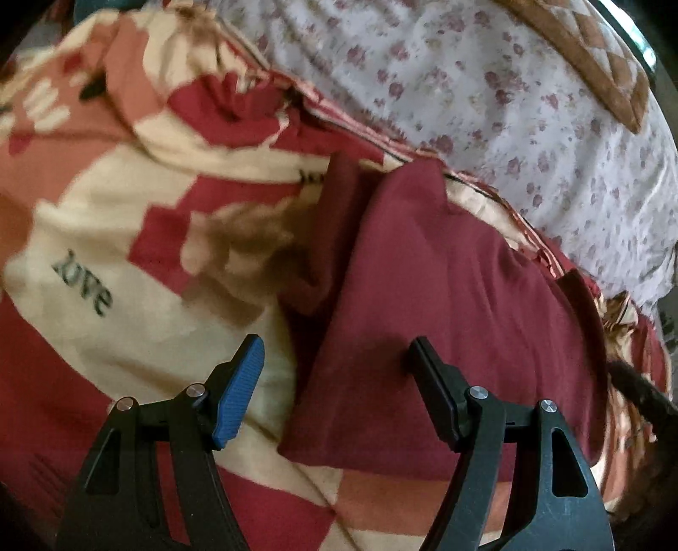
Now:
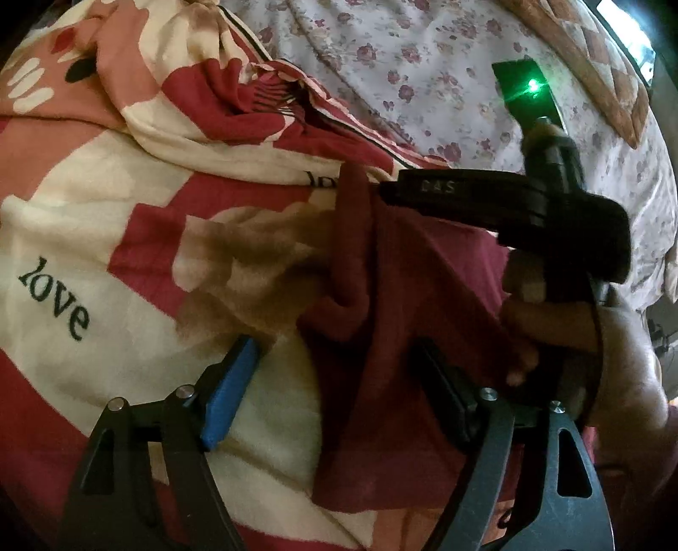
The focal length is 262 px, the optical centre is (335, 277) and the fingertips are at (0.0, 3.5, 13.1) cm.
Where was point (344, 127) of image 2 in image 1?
[337, 126]
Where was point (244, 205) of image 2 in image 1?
[241, 201]
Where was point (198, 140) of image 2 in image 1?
[201, 147]
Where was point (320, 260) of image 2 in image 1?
[300, 245]
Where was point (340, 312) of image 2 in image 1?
[309, 291]
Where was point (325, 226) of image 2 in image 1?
[310, 217]
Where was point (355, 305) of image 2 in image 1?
[320, 285]
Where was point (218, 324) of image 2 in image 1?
[217, 300]
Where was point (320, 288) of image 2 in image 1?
[301, 269]
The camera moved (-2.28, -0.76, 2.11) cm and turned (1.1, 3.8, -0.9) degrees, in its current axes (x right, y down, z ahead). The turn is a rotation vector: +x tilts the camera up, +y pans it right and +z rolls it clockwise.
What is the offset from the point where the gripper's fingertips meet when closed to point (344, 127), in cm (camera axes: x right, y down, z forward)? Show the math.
Match in image 1: (337, 126)
Lens distortion: significant, but it mostly cancels in the depth
With the camera's turn undone = (337, 126) rotated by (-1.1, -3.8, 0.9) degrees = (322, 132)
Disparity in x = 322 - 344 = -22 px
Pixels from centre = 322 - 335 = -13 px
Depth = (focal length × move right - pixels from centre × move ahead) / disparity = (262 × (-2.28) - (-13) × 2.11) / (-22) = (-597.36 - (-27.43)) / (-22) = -569.93 / (-22) = 25.9 cm
Right of the camera ≈ 1.0 cm
Down from the camera ≈ -16.9 cm
Offset = (right, down, depth) - fingertips = (1.0, -16.9, 25.9) - (0.0, 3.5, 13.1) = (1.0, -20.4, 12.8) cm
Is that point where the fingertips would close? no
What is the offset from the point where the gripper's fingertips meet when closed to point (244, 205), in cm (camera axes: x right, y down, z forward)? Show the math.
Match in image 1: (241, 201)
Lens distortion: too large to triangulate
Depth ≈ 16.3 cm
Right of the camera ≈ -6.1 cm
Down from the camera ≈ -4.8 cm
Offset = (right, down, depth) - fingertips = (-6.1, -4.8, 16.3) - (0.0, 3.5, 13.1) = (-6.1, -8.3, 3.2) cm
Is that point where the fingertips would close? no
